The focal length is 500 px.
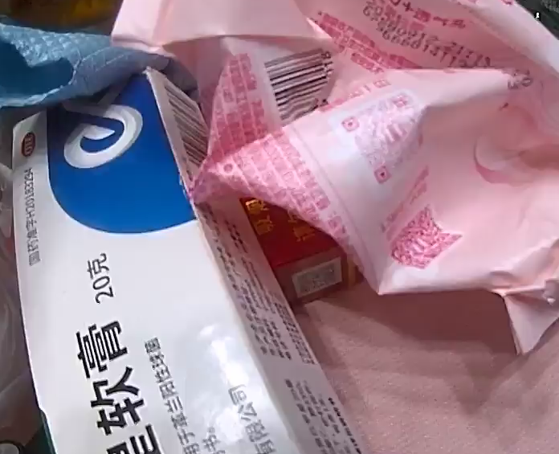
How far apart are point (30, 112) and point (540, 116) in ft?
0.382

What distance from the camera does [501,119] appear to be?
0.248 feet

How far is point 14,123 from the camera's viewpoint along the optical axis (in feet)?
0.372

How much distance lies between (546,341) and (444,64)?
73 millimetres

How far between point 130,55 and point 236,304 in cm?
6.8

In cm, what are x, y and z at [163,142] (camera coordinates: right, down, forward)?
(-2.4, -1.7, 10.0)

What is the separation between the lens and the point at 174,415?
2.68 inches

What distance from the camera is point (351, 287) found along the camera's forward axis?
0.123 m

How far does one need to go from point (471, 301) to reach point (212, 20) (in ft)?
0.290

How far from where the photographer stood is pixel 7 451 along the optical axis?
2.94 inches

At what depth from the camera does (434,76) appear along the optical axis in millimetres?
74

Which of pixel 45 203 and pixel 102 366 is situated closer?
pixel 102 366

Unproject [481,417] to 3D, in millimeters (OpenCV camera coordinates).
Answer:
(44, 44, 100)

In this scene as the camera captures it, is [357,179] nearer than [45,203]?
Yes

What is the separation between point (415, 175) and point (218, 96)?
0.036 m

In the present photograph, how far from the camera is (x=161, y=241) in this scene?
0.280ft

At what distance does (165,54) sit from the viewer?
3.21 inches

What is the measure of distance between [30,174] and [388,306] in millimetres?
91

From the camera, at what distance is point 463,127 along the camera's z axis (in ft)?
0.245

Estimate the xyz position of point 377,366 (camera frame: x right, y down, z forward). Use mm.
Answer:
(22, 33, 111)

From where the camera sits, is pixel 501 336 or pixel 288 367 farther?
pixel 501 336
